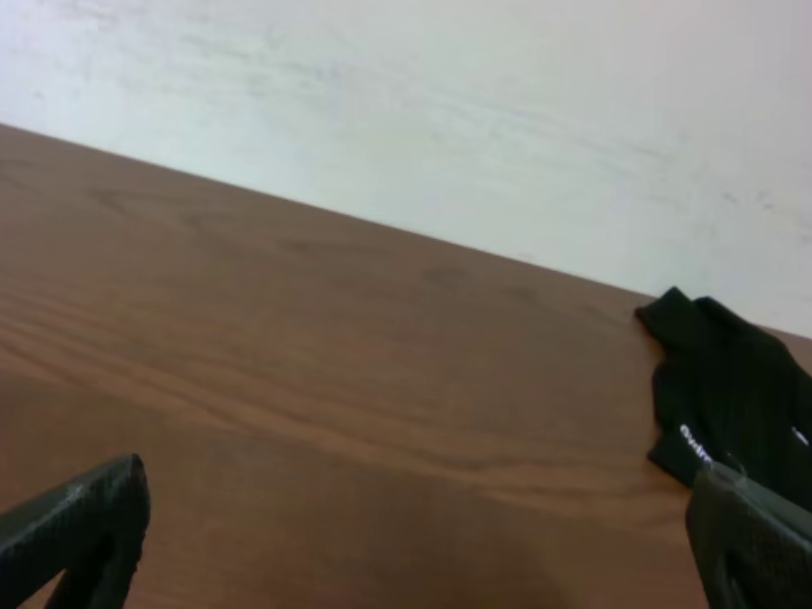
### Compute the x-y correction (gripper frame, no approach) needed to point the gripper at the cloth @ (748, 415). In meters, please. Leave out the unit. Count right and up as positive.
+0.26, -0.19

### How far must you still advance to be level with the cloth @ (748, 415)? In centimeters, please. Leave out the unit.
28

